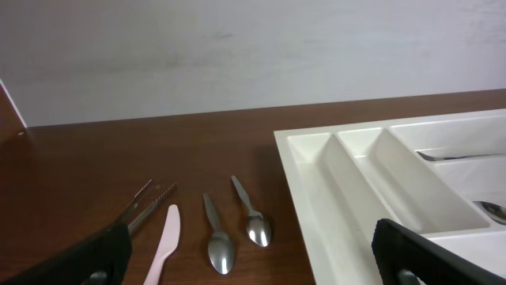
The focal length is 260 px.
Q1. Could you work out how far sideways the hand needs to shift to line up with the pink knife at pixel (169, 240)?
A1. For the pink knife at pixel (169, 240): 99 millimetres to the left.

Q2. Vertically, in the tool's frame, how far is it from the tool tip's line to the pink knife at pixel (169, 240)?
A2. Jog 164 millimetres down.

Q3. Left or right: which way must the jaws travel to line up with the tray at pixel (362, 180)?
A3. Right, as far as I can tell.

Q4. Would a 300 millimetres advance of the TCP along its approach vector fall short of the pink knife at pixel (169, 240)? Write 1 for yes and 0 for no.
A4. 0

Q5. State whether the small spoon at pixel (489, 206) appears left or right of the gripper.
A5. right

